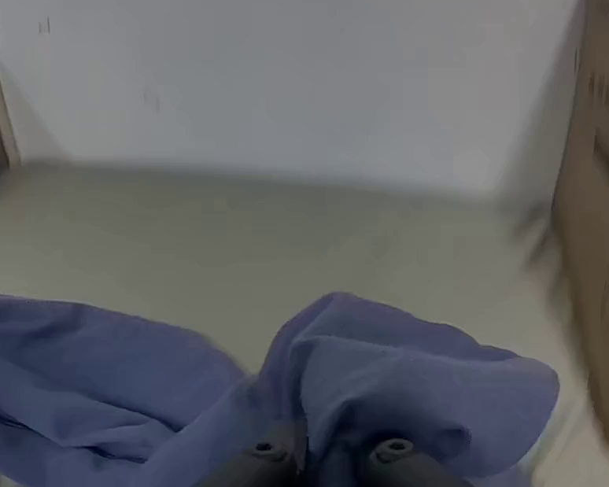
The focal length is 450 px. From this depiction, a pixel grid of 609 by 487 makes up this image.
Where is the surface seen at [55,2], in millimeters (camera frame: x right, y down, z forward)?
(-649, -613, 933)

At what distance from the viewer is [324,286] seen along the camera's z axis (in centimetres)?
64.6

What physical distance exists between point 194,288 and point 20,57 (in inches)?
38.22

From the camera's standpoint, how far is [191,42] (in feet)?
2.961

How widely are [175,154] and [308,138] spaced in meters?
0.351

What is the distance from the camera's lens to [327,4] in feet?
2.570

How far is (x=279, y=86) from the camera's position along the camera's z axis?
90.5cm

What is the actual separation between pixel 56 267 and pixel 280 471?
0.767 m

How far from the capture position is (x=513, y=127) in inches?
31.51

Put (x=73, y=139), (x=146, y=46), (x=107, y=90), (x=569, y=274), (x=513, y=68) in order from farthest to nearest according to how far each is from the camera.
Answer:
(x=73, y=139) → (x=107, y=90) → (x=146, y=46) → (x=513, y=68) → (x=569, y=274)

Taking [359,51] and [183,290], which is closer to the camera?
[183,290]

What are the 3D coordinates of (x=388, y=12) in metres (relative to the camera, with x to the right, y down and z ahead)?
(0.154, -0.435, 0.758)

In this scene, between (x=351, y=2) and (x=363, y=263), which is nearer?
(x=363, y=263)

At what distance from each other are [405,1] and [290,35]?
23.9cm

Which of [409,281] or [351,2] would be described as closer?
[409,281]

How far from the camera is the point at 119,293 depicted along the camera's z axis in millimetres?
649

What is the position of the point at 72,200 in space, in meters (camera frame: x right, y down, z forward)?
(-0.535, -0.098, 0.945)

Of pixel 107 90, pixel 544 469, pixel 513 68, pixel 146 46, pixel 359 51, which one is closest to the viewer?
pixel 544 469

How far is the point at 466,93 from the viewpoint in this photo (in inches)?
31.35

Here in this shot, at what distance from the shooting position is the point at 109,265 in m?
0.712

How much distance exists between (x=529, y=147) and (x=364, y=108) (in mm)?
345

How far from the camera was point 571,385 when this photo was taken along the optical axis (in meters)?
0.459

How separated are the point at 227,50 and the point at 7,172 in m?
0.800
